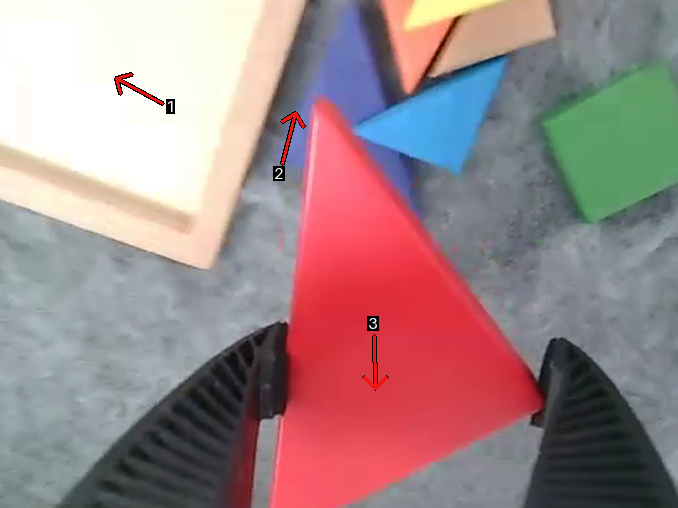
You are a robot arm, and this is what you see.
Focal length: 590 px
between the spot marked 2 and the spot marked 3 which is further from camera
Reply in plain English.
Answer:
Comparing the spot marked 2 with the spot marked 3, the object at greater depth is the spot marked 2.
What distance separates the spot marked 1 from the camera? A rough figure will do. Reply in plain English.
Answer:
Relative to the camera, the spot marked 1 sits at a depth of 0.17 metres.
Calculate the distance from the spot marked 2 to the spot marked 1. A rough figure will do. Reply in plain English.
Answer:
The straight-line distance between the spot marked 2 and the spot marked 1 is 0.05 metres.
